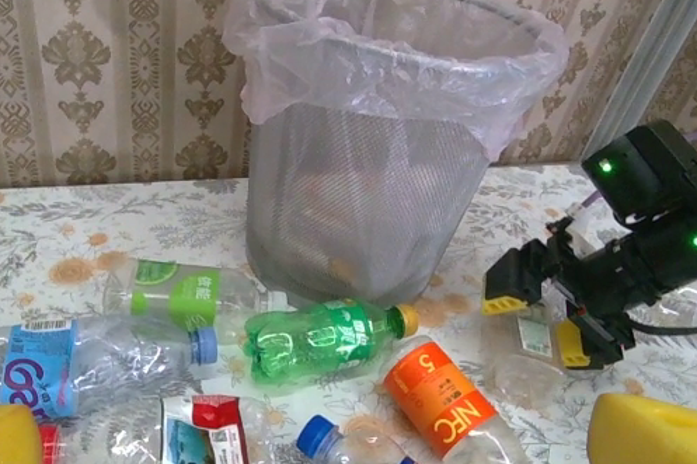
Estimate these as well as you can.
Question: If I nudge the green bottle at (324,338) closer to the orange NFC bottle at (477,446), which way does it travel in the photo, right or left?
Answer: right

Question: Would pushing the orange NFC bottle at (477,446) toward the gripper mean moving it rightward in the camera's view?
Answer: no

